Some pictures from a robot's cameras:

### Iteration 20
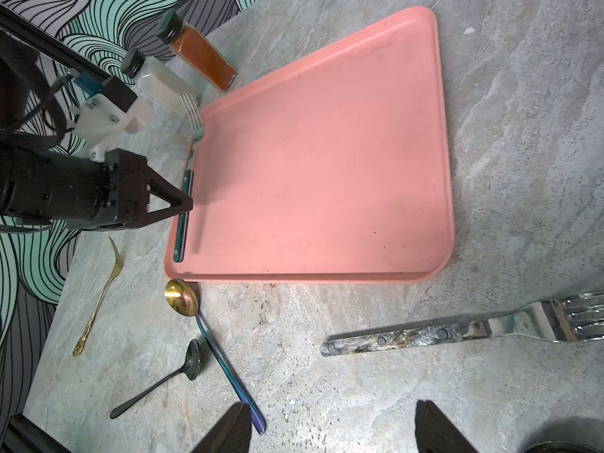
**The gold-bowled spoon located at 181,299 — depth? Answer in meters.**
About 0.33 metres.

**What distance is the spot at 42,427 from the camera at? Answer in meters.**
The depth is 0.53 metres.


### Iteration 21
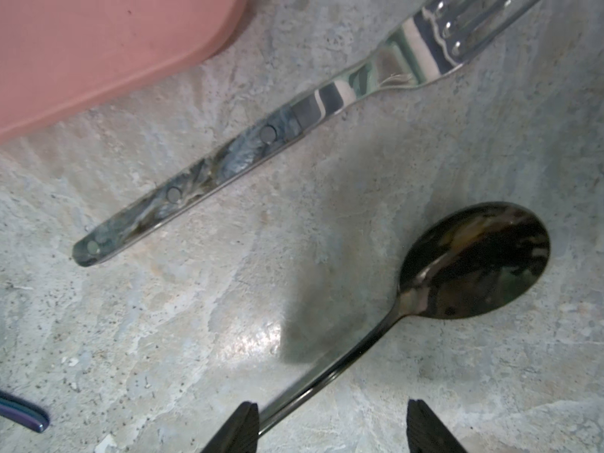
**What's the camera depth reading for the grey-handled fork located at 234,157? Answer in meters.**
0.10 metres from the camera.

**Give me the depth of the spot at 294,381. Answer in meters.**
That's 0.12 metres.

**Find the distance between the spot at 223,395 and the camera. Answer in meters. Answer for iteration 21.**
The spot at 223,395 sits about 0.13 metres away.

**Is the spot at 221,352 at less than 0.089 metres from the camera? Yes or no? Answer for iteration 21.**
no

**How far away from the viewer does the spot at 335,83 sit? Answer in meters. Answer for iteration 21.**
0.09 metres, roughly.

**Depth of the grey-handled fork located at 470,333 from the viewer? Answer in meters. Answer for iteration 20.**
Close to 0.17 metres.

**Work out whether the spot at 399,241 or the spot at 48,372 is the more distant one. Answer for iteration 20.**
I'd go with the spot at 48,372.

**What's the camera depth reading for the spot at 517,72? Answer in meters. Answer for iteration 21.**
0.08 metres, roughly.

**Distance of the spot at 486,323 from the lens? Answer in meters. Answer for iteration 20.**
About 0.16 metres from the camera.

